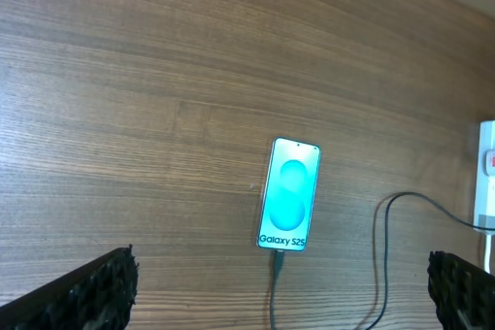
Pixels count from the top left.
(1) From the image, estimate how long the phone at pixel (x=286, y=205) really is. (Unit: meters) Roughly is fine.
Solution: I'd say 0.15 m.
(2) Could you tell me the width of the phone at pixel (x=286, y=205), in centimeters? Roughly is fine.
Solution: Maybe 7 cm.
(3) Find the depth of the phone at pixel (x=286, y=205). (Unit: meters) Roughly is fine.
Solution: The depth is 0.42 m.
